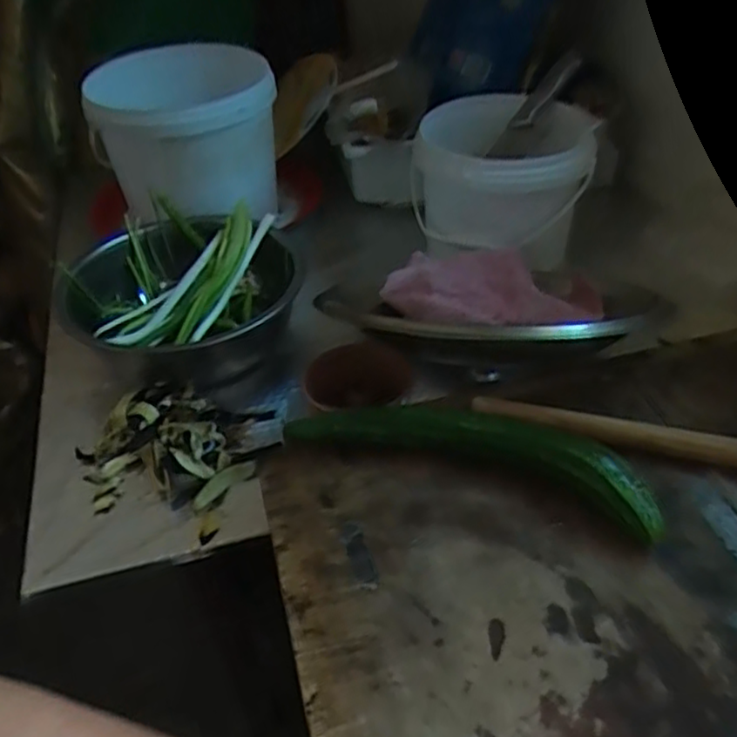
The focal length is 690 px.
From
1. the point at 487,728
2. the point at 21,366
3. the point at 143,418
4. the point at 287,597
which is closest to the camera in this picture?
the point at 487,728

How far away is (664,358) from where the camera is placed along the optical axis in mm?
621

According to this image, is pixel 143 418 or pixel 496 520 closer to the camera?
pixel 496 520

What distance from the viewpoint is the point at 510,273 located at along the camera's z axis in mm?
750

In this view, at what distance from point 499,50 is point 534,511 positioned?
2.357 ft

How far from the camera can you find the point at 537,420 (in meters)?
0.53

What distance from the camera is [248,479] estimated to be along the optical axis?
2.068ft

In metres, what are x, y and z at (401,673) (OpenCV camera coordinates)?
(0.019, 0.182, 0.413)

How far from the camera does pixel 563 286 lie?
0.78 m

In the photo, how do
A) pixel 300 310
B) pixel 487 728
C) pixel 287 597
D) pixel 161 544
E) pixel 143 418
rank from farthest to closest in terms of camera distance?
pixel 300 310 → pixel 143 418 → pixel 161 544 → pixel 287 597 → pixel 487 728

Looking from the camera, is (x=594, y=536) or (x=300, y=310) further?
(x=300, y=310)

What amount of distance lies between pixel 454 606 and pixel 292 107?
860mm

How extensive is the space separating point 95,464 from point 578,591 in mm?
446

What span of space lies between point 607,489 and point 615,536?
32mm

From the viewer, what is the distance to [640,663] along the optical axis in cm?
41.4

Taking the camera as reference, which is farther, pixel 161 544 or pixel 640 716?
pixel 161 544

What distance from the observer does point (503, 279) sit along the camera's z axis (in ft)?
2.45

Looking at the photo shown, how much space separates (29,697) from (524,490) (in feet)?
1.15

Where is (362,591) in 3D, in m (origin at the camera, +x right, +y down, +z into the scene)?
(-0.004, 0.147, 0.458)

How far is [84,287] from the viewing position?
795 mm

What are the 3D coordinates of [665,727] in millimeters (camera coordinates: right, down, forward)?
(165, 200, 386)

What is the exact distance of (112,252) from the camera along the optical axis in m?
0.81

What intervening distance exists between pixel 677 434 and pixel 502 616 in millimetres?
199
